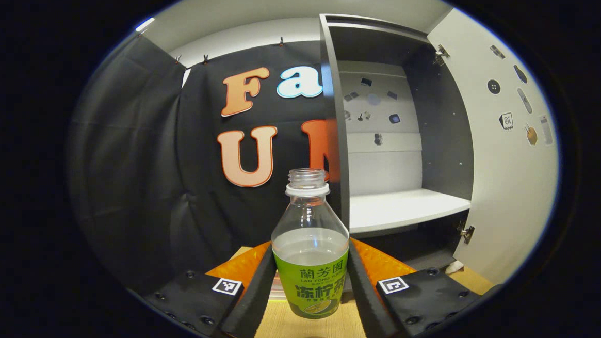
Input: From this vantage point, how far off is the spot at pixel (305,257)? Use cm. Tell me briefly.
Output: 9.6 centimetres, roughly.
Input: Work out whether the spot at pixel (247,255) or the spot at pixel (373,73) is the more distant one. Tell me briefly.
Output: The spot at pixel (373,73), by depth.
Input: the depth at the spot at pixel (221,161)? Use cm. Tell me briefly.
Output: Approximately 81.2 centimetres.
